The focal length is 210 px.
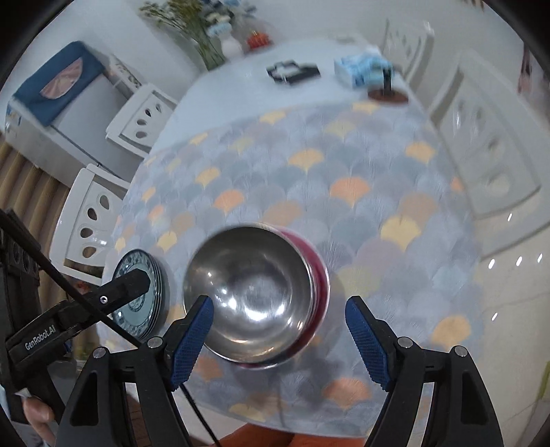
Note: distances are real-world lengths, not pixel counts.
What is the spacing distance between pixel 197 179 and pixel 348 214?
29.5 centimetres

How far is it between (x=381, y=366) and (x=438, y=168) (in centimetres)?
30.3

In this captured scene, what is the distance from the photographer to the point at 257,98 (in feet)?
1.504

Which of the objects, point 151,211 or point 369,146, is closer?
point 369,146

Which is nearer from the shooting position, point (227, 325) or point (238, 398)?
point (227, 325)

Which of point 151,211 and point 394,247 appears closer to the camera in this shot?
point 394,247

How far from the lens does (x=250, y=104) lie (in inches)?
17.96

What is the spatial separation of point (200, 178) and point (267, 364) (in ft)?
1.160

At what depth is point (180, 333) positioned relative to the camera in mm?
82

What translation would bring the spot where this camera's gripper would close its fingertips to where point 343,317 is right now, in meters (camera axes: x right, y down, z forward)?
(0.076, 0.048, 0.094)

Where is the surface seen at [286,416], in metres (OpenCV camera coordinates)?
(0.014, 0.218, 0.202)

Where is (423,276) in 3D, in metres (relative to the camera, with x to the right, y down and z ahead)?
(0.174, 0.039, 0.205)

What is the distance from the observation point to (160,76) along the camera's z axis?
25.55 inches

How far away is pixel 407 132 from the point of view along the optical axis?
0.272 metres

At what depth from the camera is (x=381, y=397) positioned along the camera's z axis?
17.2 cm

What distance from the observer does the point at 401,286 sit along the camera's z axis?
212 mm

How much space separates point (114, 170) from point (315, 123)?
1.145 metres

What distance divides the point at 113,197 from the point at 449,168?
0.873 meters

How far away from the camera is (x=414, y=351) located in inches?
2.56

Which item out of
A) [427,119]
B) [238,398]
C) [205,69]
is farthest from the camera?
[205,69]

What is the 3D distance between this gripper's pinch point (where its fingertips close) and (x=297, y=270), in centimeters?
4.3

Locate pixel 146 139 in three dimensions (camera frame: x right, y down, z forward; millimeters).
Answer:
(-498, -399, 644)

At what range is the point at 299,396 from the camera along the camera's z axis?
0.205 meters

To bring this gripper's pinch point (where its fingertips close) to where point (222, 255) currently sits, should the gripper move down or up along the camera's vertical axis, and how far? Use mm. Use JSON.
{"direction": "up", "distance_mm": 25}

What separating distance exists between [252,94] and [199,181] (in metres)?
0.311

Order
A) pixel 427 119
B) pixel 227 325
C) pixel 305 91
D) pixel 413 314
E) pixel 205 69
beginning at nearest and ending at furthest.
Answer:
pixel 227 325
pixel 413 314
pixel 427 119
pixel 305 91
pixel 205 69

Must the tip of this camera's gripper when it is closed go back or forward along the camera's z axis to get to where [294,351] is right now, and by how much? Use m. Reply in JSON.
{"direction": "forward", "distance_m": 0.034}
